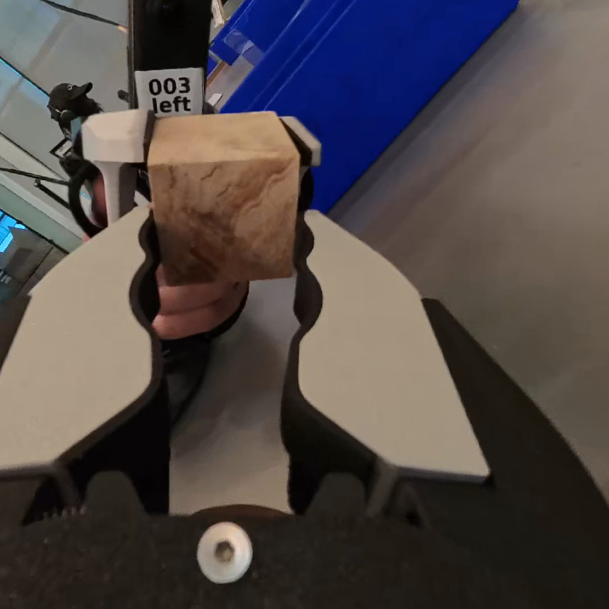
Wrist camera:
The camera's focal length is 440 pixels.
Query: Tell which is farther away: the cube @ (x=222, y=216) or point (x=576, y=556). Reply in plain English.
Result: That's the cube @ (x=222, y=216).
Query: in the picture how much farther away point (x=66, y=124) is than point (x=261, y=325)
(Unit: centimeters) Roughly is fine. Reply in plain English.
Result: Roughly 112 cm.
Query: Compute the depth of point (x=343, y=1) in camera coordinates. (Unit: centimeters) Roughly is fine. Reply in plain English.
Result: 47 cm from the camera.
